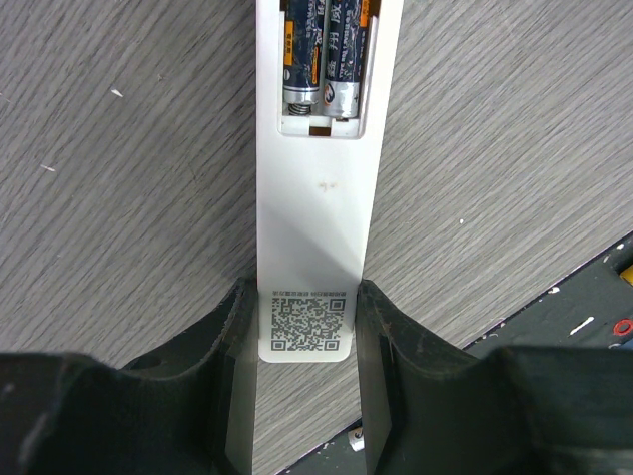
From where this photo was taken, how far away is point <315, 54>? 9.9 centimetres from the camera.
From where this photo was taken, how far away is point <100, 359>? 16.4 centimetres from the camera.
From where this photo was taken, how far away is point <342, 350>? 14.9 centimetres from the camera.
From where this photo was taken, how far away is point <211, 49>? 11.3 centimetres from the camera.
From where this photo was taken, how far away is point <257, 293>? 13.0 centimetres from the camera.
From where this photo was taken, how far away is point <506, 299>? 17.1 centimetres from the camera.
